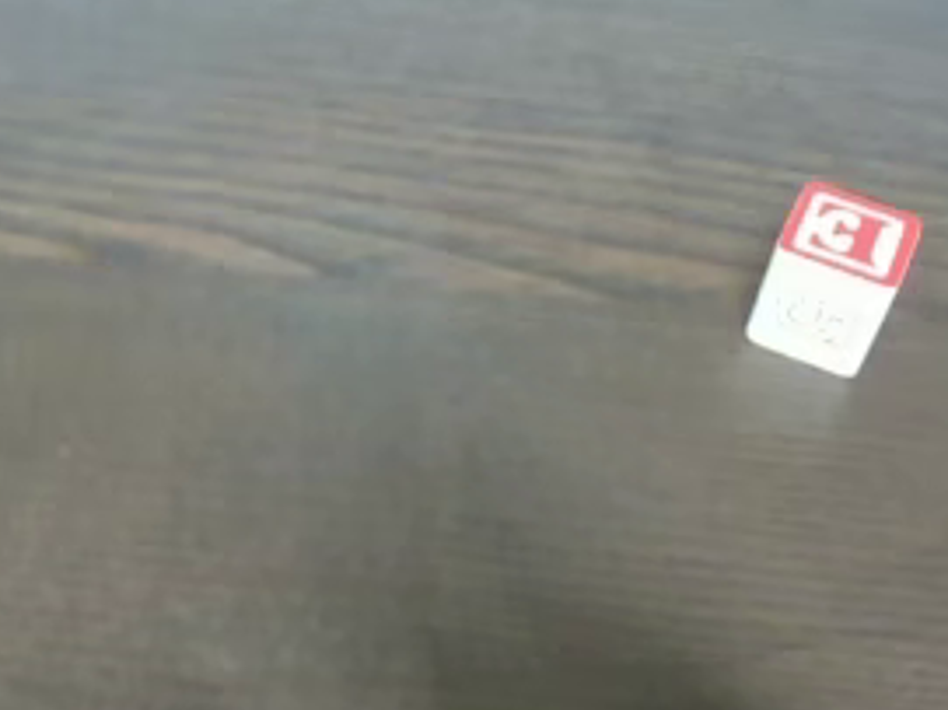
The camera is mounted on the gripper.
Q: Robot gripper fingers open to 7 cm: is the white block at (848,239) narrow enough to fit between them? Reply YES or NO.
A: YES
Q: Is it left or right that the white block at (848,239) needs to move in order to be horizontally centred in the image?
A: Left
